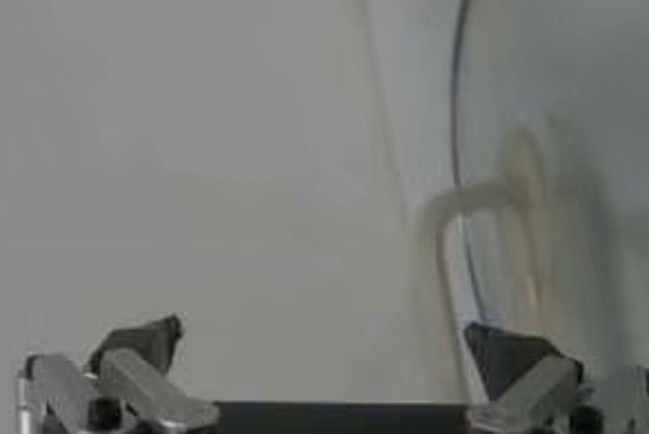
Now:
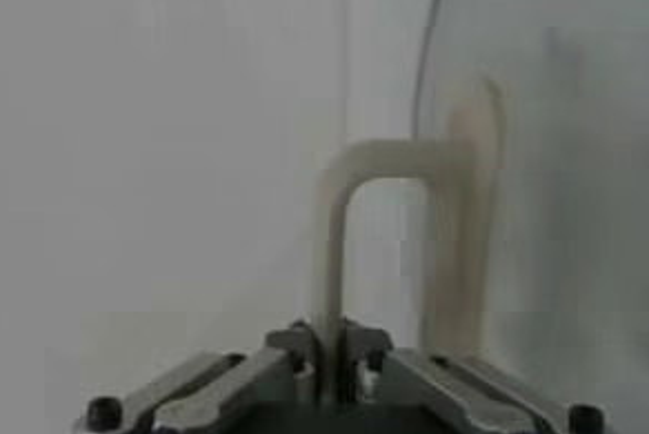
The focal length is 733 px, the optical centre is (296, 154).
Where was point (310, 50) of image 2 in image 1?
[361, 162]
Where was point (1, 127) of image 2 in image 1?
[106, 272]
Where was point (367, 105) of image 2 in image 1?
[420, 201]
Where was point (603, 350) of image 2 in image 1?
[641, 345]
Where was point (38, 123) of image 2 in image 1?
[138, 263]
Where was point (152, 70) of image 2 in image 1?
[228, 202]
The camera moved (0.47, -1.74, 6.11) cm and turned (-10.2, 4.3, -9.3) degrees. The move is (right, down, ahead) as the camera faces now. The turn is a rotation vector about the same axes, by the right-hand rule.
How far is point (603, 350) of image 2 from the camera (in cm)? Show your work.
In image 1: (641, 345)
Lens distortion: small
With the camera's turn undone = (641, 345) rotated by (10.2, -4.3, 9.3) degrees = (543, 252)
Parallax in y = 252 − 350 = -98 px
Pixels from centre = 252 − 154 = 98 px
Depth = (focal length × move down − pixels from centre × move ahead) ÷ parallax = (733 × (-1.74) − 98 × 6.11) ÷ (-98) = (-1275.42 − 598.78) ÷ (-98) = -1874.2 ÷ (-98) = 19.1 cm
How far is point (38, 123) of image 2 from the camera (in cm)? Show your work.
In image 1: (138, 263)
Lens distortion: small
With the camera's turn undone = (138, 263) rotated by (10.2, -4.3, 9.3) degrees = (76, 101)
Parallax in x = 76 − 38 = 38 px
Pixels from centre = 76 − 296 = -220 px
Depth = (focal length × move right − pixels from centre × move ahead) ÷ parallax = (733 × 0.47 − (-220) × 6.11) ÷ 38 = (344.51 − (-1344.2)) ÷ 38 = 1688.71 ÷ 38 = 44.4 cm
